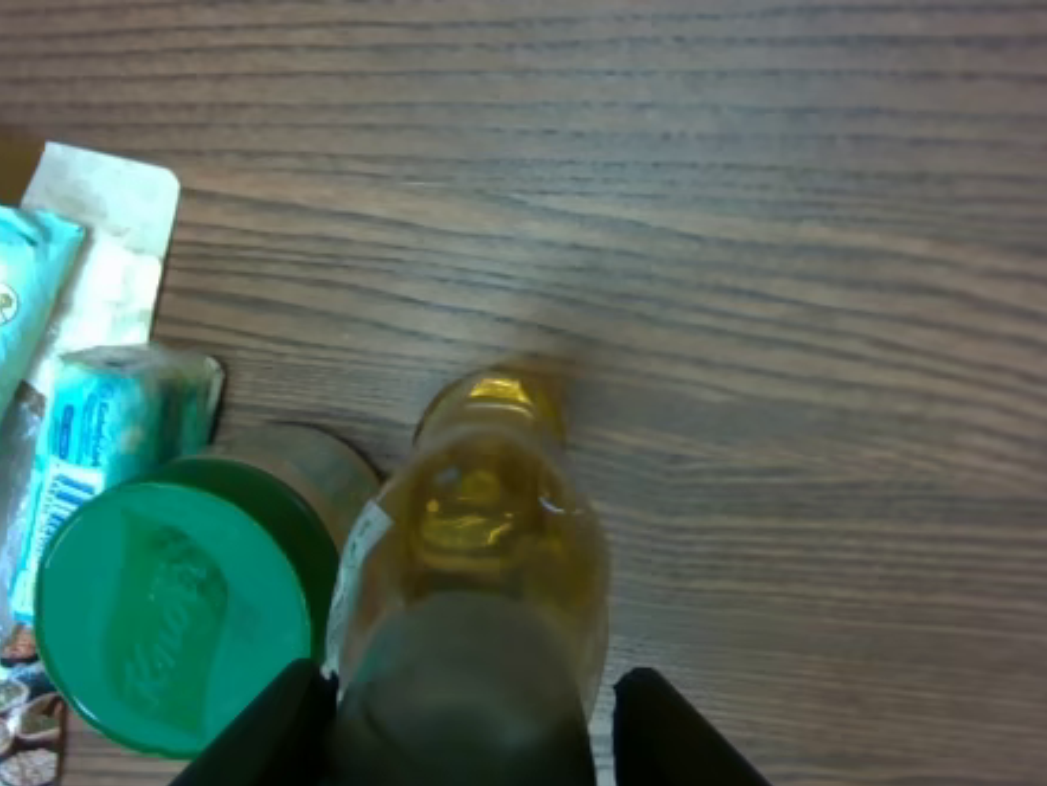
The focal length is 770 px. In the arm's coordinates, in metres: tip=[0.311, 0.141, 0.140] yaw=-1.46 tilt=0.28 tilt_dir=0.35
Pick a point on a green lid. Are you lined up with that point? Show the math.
Green lid: at (185, 578)
Spot straight below the gripper: (491, 704)
Error right in the picture ≈ -0.073 m
Error up in the picture ≈ -0.011 m (measured in the arm's xy plane; from this camera angle, the point appears above the landing spot)
Picture right, in the arm's axes = (cos(yaw), sin(yaw)) = (cos(-1.46), sin(-1.46)) = (0.111, -0.994)
Picture up, in the arm's axes = (-sin(yaw), cos(yaw)) = (0.994, 0.111)
Move = error right × picture right + error up × picture up = -0.073 × (0.111, -0.994) + (-0.011) × (0.994, 0.111) = (-0.019, 0.071) m
Goal = tip + move = (0.311, 0.141) + (-0.019, 0.071) = (0.292, 0.212) m
Length of the move = √((-0.019)² + 0.071²) = 0.073 m
Lined up (within 0.02 m)? 0.073 ≥ 0.02, so no
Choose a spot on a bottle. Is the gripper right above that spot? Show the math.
Bottle: at (465, 638)
Spot straight below the gripper: (491, 704)
Error right in the picture ≈ -0.003 m
Error up in the picture ≈ 0.013 m
Picture right, in the arm's axes = (cos(yaw), sin(yaw)) = (cos(-1.46), sin(-1.46)) = (0.111, -0.994)
Picture up, in the arm's axes = (-sin(yaw), cos(yaw)) = (0.994, 0.111)
Move = error right × picture right + error up × picture up = -0.003 × (0.111, -0.994) + 0.013 × (0.994, 0.111) = (0.013, 0.004) m
Goal = tip + move = (0.311, 0.141) + (0.013, 0.004) = (0.324, 0.145) m
Length of the move = √(0.013² + 0.004²) = 0.014 m
Lined up (within 0.02 m)? 0.014 < 0.02, so yes
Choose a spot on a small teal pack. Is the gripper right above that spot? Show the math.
Small teal pack: at (133, 403)
Spot straight below the gripper: (491, 704)
Error right in the picture ≈ -0.102 m
Error up in the picture ≈ 0.023 m
Picture right, in the arm's axes = (cos(yaw), sin(yaw)) = (cos(-1.46), sin(-1.46)) = (0.111, -0.994)
Picture up, in the arm's axes = (-sin(yaw), cos(yaw)) = (0.994, 0.111)
Move = error right × picture right + error up × picture up = -0.102 × (0.111, -0.994) + 0.023 × (0.994, 0.111) = (0.012, 0.104) m
Goal = tip + move = (0.311, 0.141) + (0.012, 0.104) = (0.323, 0.245) m
Length of the move = √(0.012² + 0.104²) = 0.105 m
Lined up (within 0.02 m)? 0.105 ≥ 0.02, so no
